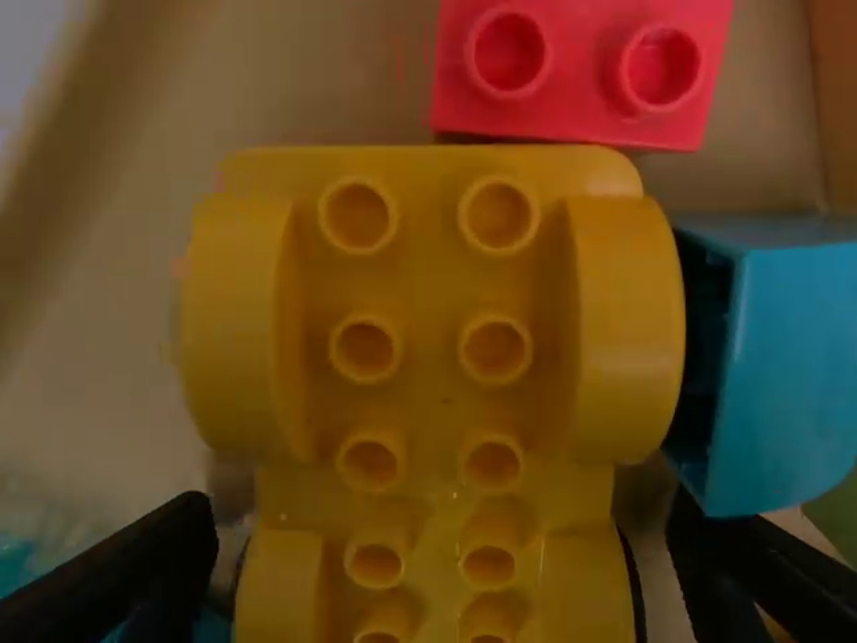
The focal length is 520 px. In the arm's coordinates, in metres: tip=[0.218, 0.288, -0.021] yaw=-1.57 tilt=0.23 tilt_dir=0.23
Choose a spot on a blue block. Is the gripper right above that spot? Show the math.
Blue block: pixel (784, 363)
Spot straight below the gripper: (442, 516)
Gap right in the image ~ 0.042 m
Gap up in the image ~ 0.036 m
Image right, in the arm's axes = (cos(yaw), sin(yaw)) = (cos(-1.57), sin(-1.57)) = (0.001, -1.000)
Image up, in the arm's axes = (-sin(yaw), cos(yaw)) = (1.000, 0.001)
Move = gap right * image right + gap up * image up = 0.042 * (0.001, -1.000) + 0.036 * (1.000, 0.001) = (0.036, -0.042) m
Goal = tip + move = (0.218, 0.288) + (0.036, -0.042) = (0.254, 0.246) m
Length of the move = sqrt(0.036**2 + (-0.042)**2) = 0.055 m
Lined up (within 0.02 m)? 0.055 >= 0.02, so no
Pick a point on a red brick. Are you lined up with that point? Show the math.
Red brick: pixel (583, 68)
Spot straight below the gripper: (442, 516)
Gap right in the image ~ 0.018 m
Gap up in the image ~ 0.070 m
Image right, in the arm's axes = (cos(yaw), sin(yaw)) = (cos(-1.57), sin(-1.57)) = (0.001, -1.000)
Image up, in the arm's axes = (-sin(yaw), cos(yaw)) = (1.000, 0.001)
Move = gap right * image right + gap up * image up = 0.018 * (0.001, -1.000) + 0.070 * (1.000, 0.001) = (0.070, -0.018) m
Goal = tip + move = (0.218, 0.288) + (0.070, -0.018) = (0.288, 0.270) m
Length of the move = sqrt(0.070**2 + (-0.018)**2) = 0.072 m
Lined up (within 0.02 m)? 0.072 >= 0.02, so no
